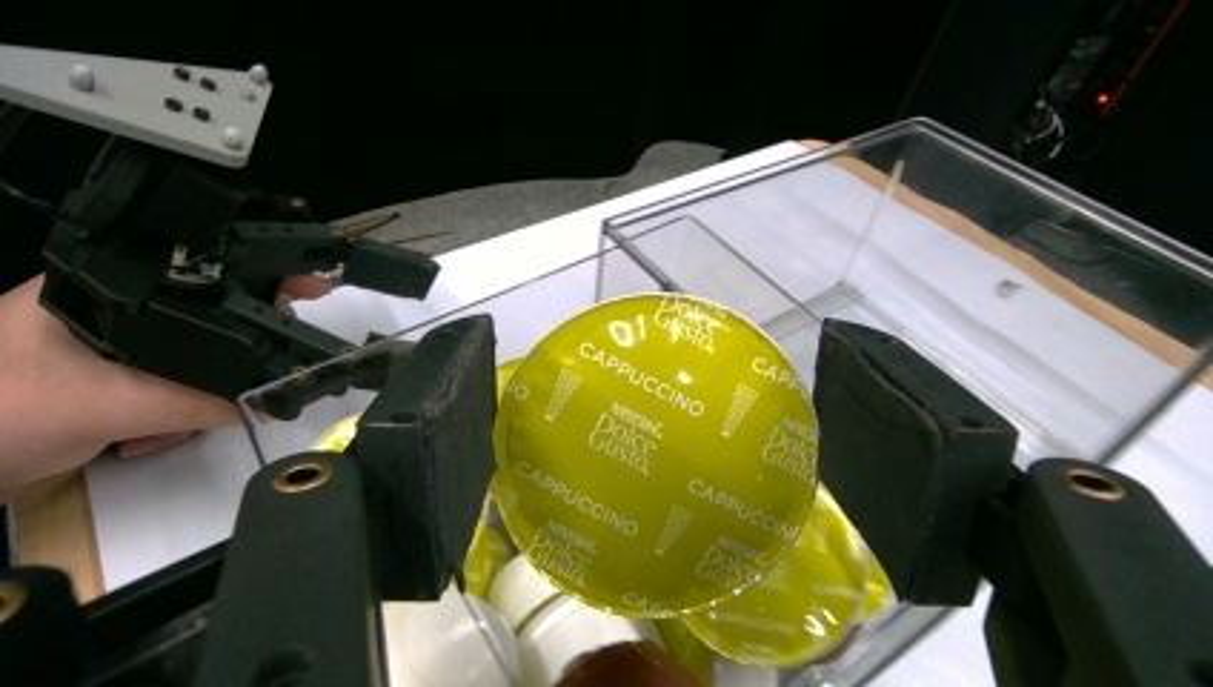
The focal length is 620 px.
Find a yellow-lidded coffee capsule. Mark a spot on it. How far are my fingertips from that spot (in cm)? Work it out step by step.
Where the fingertips would meet: at (654, 379), depth ≈ 11.2 cm
Yellow-lidded coffee capsule: at (653, 430), depth ≈ 8.6 cm
Forward = object depth − fingertip depth = 8.6 − 11.2 = -2.6 cm
Right of the fingertips ≈ -0.2 cm
Down from the fingertips ≈ 0.6 cm
Distance = √(forward² + right² + down²) = √((-2.6)² + (-0.2)² + 0.6²) = 2.7 cm
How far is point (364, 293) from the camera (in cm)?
34.2
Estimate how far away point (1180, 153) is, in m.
1.364
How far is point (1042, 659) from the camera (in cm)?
6.2
